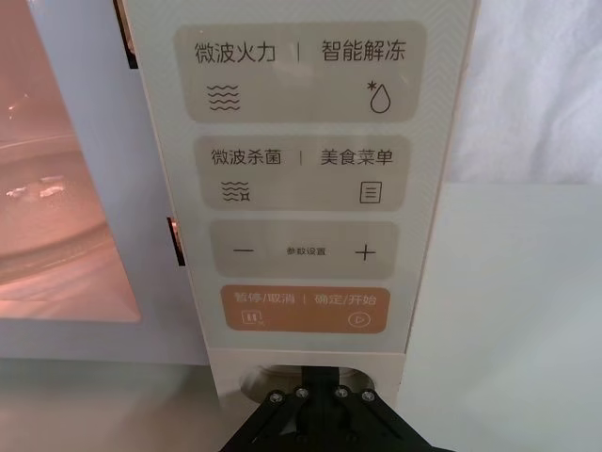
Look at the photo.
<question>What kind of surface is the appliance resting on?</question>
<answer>A plain, pale surface</answer>
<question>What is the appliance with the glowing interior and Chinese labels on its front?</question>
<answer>A microwave oven</answer>
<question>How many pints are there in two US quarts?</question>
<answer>Four pints</answer>
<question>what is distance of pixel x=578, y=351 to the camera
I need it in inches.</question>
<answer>8.7</answer>
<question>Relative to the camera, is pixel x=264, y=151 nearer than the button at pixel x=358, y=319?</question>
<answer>yes</answer>
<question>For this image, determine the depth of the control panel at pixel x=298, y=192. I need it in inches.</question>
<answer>4.2</answer>
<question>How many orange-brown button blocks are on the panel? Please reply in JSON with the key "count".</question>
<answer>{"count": 1}</answer>
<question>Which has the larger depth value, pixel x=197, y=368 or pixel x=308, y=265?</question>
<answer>pixel x=197, y=368</answer>
